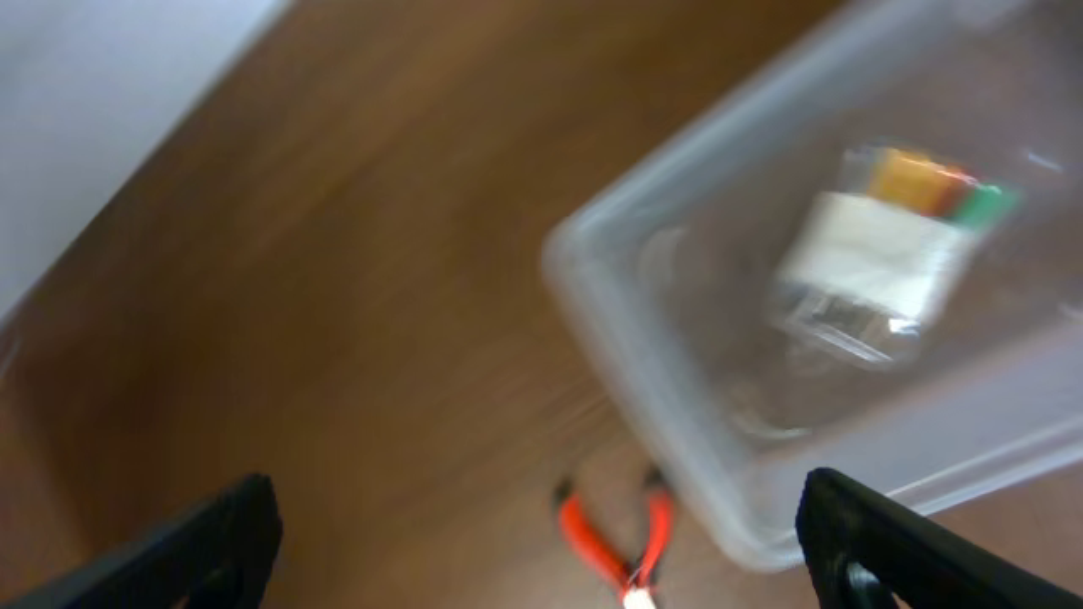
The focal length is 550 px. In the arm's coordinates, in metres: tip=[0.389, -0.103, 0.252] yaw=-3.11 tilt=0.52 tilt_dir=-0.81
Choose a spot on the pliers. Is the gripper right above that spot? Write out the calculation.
Pliers: pixel (630, 576)
Spot straight below the gripper: (694, 332)
Error right in the picture ≈ -0.036 m
Error up in the picture ≈ -0.165 m
Picture right, in the arm's axes = (cos(yaw), sin(yaw)) = (cos(-3.11), sin(-3.11)) = (-1.000, -0.032)
Picture up, in the arm's axes = (-sin(yaw), cos(yaw)) = (0.032, -1.000)
Move = error right × picture right + error up × picture up = -0.036 × (-1.000, -0.032) + (-0.165) × (0.032, -1.000) = (0.031, 0.166) m
Goal = tip + move = (0.389, -0.103) + (0.031, 0.166) = (0.420, 0.063) m
Length of the move = √(0.031² + 0.166²) = 0.169 m
Lined up (within 0.02 m)? 0.169 ≥ 0.02, so no
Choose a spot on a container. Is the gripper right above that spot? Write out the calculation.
Container: pixel (941, 75)
Spot straight below the gripper: (694, 332)
Error right in the picture ≈ 0.123 m
Error up in the picture ≈ 0.143 m
Picture right, in the arm's axes = (cos(yaw), sin(yaw)) = (cos(-3.11), sin(-3.11)) = (-1.000, -0.032)
Picture up, in the arm's axes = (-sin(yaw), cos(yaw)) = (0.032, -1.000)
Move = error right × picture right + error up × picture up = 0.123 × (-1.000, -0.032) + 0.143 × (0.032, -1.000) = (-0.118, -0.147) m
Goal = tip + move = (0.389, -0.103) + (-0.118, -0.147) = (0.271, -0.250) m
Length of the move = √((-0.118)² + (-0.147)²) = 0.189 m
Lined up (within 0.02 m)? 0.189 ≥ 0.02, so no
